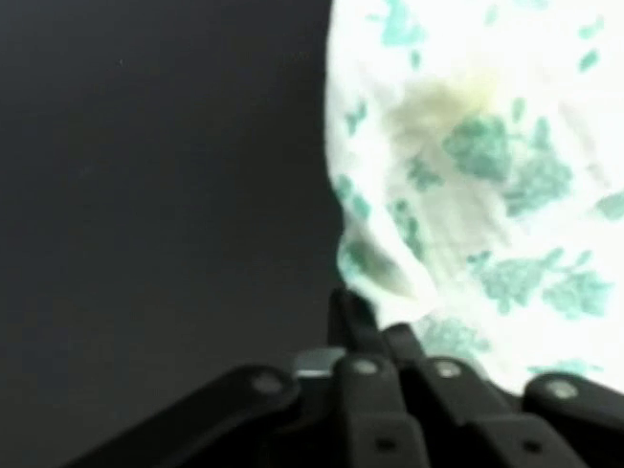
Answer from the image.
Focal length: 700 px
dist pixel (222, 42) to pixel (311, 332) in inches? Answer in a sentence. A straight line from pixel (222, 42) to pixel (311, 332) would be 8.1 inches long.
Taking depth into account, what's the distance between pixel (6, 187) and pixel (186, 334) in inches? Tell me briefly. Straight-line distance, pixel (6, 187) to pixel (186, 334): 5.8 inches.
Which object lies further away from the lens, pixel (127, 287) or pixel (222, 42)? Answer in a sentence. In this photo, of pixel (127, 287) and pixel (222, 42), the more distant one is pixel (127, 287).
